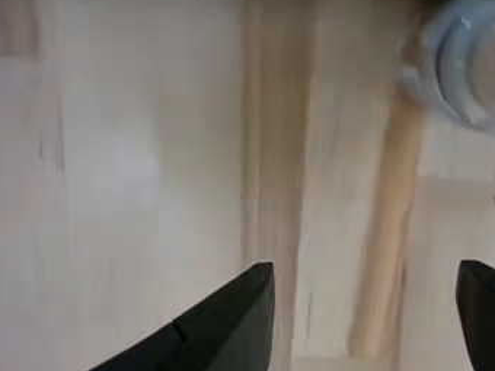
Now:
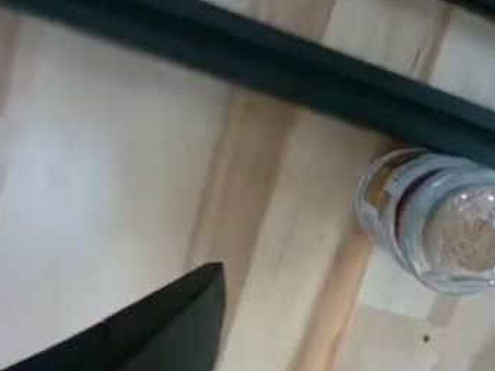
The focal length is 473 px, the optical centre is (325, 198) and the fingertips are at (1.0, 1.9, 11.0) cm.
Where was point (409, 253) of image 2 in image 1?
[459, 104]
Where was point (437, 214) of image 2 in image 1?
[477, 48]
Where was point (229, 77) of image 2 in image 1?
out of view
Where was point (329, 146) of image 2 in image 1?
[357, 20]
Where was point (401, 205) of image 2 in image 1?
[439, 56]
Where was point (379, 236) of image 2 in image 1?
[425, 97]
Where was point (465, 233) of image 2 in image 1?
out of view
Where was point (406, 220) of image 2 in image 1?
[446, 67]
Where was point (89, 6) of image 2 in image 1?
out of view
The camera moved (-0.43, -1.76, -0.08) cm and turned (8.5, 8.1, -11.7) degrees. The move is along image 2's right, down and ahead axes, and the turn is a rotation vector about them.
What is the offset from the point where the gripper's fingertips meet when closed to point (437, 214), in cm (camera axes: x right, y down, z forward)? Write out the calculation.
In image 1: (477, 48)
Lens distortion: small
With the camera's turn undone = (477, 48) rotated by (-8.5, -8.1, 11.7) degrees = (421, 151)
Shift in y = 151 - 214 = -63 px
Pixels from centre = 151 - 198 = -47 px
Depth = (focal length * move down - pixels from centre * move ahead) / shift = (473 * (-1.76) - (-47) * (-0.08)) / (-63) = (-832.48 - 3.76) / (-63) = -836.24 / (-63) = 13.3 cm
Right of the camera = (x - centre x) * depth / focal length = (437 - 325) * 13.3 / 473 = 3.1 cm
Down from the camera = (y - centre y) * depth / focal length = (214 - 198) * 13.3 / 473 = 0.4 cm
From the fingertips = (right, down, depth) - fingertips = (3.1, 0.4, 13.3) - (1.0, 1.9, 11.0) = (2.1, -1.5, 2.3) cm
Between the fingers? no
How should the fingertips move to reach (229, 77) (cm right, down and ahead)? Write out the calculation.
In image 1: out of view, so can't triangulate
Depth: about 14.6 cm
Right of the camera = (x - centre x) * depth / focal length = (229 - 325) * 14.6 / 473 = -3.0 cm
Down from the camera = (y - centre y) * depth / focal length = (77 - 198) * 14.6 / 473 = -3.7 cm
From the fingertips = (right, down, depth) - fingertips = (-3.0, -3.7, 14.6) - (1.0, 1.9, 11.0) = (-4.0, -5.6, 3.6) cm
Between the fingers? no
